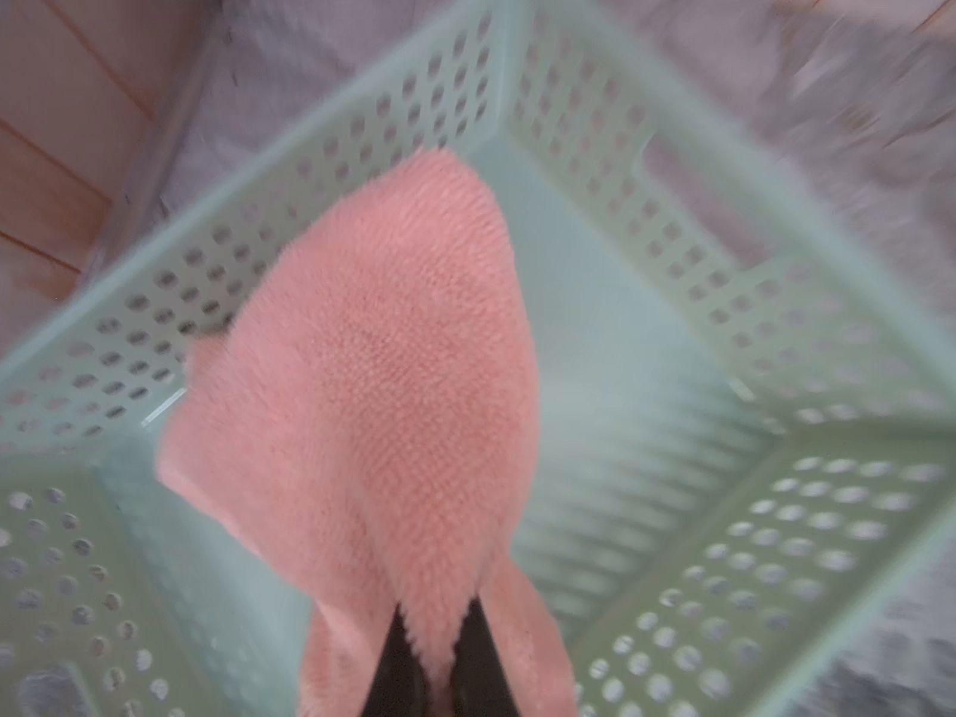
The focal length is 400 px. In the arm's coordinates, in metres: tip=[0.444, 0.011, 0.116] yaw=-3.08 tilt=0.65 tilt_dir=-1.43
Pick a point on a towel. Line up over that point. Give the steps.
Towel: pixel (355, 424)
Going straight down, the gripper lands at: (446, 516)
Error right in the picture: about -0.021 m
Error up in the picture: about 0.039 m
Picture right, in the arm's axes = (cos(yaw), sin(yaw)) = (cos(-3.08), sin(-3.08)) = (-0.998, -0.062)
Picture up, in the arm's axes = (-sin(yaw), cos(yaw)) = (0.062, -0.998)
Move = error right * picture right + error up * picture up = -0.021 * (-0.998, -0.062) + 0.039 * (0.062, -0.998) = (0.023, -0.038) m
Target = tip + move = (0.444, 0.011) + (0.023, -0.038) = (0.467, -0.027) m
Length of the move = sqrt(0.023^2 + (-0.038)^2) = 0.044 m
Lined up to begin with (within 0.02 m)? 0.044 >= 0.02, so no
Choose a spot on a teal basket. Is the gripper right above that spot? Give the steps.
Teal basket: pixel (777, 437)
Going straight down, the gripper lands at: (446, 516)
Error right in the picture: about 0.175 m
Error up in the picture: about 0.036 m
Picture right, in the arm's axes = (cos(yaw), sin(yaw)) = (cos(-3.08), sin(-3.08)) = (-0.998, -0.062)
Picture up, in the arm's axes = (-sin(yaw), cos(yaw)) = (0.062, -0.998)
Move = error right * picture right + error up * picture up = 0.175 * (-0.998, -0.062) + 0.036 * (0.062, -0.998) = (-0.172, -0.047) m
Target = tip + move = (0.444, 0.011) + (-0.172, -0.047) = (0.272, -0.036) m
Length of the move = sqrt((-0.172)^2 + (-0.047)^2) = 0.178 m
Lined up (within 0.02 m)? 0.178 >= 0.02, so no
